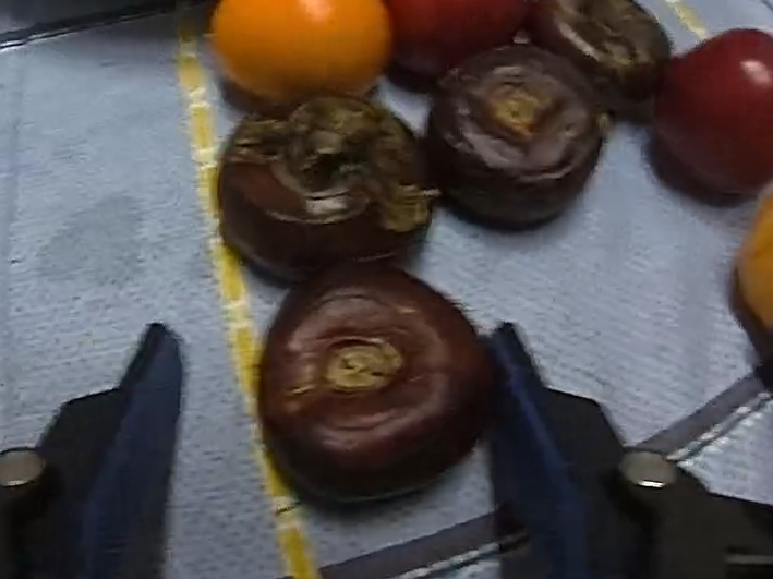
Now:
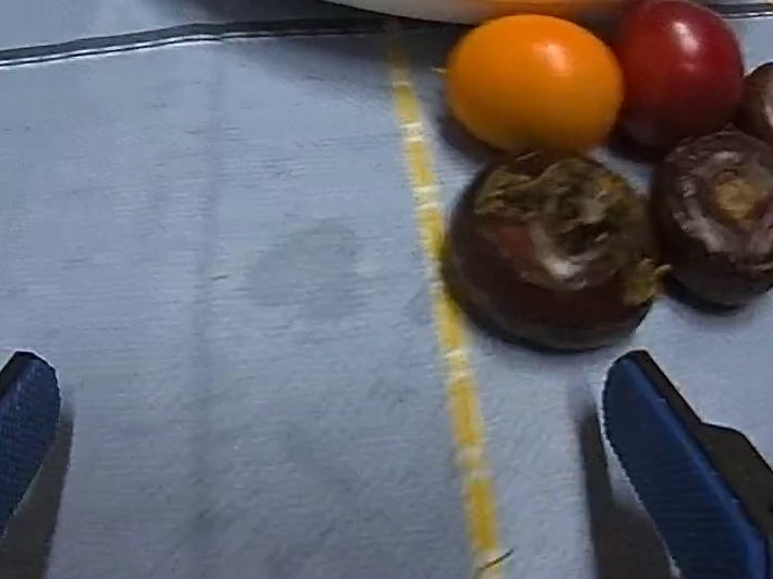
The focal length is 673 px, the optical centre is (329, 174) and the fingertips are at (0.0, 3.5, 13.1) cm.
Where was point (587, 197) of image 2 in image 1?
[323, 131]
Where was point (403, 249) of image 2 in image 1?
[184, 211]
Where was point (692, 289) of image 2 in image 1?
[479, 209]
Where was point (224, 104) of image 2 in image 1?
[23, 102]
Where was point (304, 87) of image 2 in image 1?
[96, 74]
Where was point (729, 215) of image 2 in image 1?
[509, 129]
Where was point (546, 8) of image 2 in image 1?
out of view
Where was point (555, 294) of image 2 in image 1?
[307, 232]
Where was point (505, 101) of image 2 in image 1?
[266, 53]
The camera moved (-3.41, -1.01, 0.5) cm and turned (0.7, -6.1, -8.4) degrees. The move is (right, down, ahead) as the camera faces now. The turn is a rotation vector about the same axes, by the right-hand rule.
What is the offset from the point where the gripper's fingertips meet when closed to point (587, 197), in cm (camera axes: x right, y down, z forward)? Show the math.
Match in image 1: (323, 131)
Lens distortion: small
Without the rotation = (323, 131) rotated by (-0.7, 6.1, 8.4) degrees = (400, 144)
Shift in x = 400 - 587 = -187 px
Pixels from centre = 400 - 329 = 71 px
Depth = (focal length · move right - pixels from centre · move ahead) / shift = (673 · (-3.41) - 71 · 0.5) / (-187) = (-2294.93 - 35.5) / (-187) = -2330.43 / (-187) = 12.5 cm
Right of the camera ≈ 5.1 cm
Down from the camera ≈ 0.5 cm
Offset = (right, down, depth) - fingertips = (5.1, 0.5, 12.5) - (0.0, 3.5, 13.1) = (5.1, -3.0, -0.6) cm
If I closed now, would that point be between the fingertips? no
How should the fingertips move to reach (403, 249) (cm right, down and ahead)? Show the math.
Match in image 1: (184, 211)
Lens distortion: small
Without the rotation = (184, 211) rotated by (-0.7, 6.1, 8.4) degrees = (253, 202)
Shift in x = 253 - 403 = -150 px
Pixels from centre = 253 - 329 = -76 px
Depth = (focal length · move right - pixels from centre · move ahead) / shift = (673 · (-3.41) - (-76) · 0.5) / (-150) = (-2294.93 - (-38)) / (-150) = -2256.93 / (-150) = 15.0 cm
Right of the camera = (x - centre x) · depth / focal length = (403 - 329) · 15.0 / 673 = 1.6 cm
Down from the camera = (y - centre y) · depth / focal length = (249 - 174) · 15.0 / 673 = 1.7 cm
Offset = (right, down, depth) - fingertips = (1.6, 1.7, 15.0) - (0.0, 3.5, 13.1) = (1.6, -1.8, 1.9) cm
If I closed now, would that point be between the fingertips? no
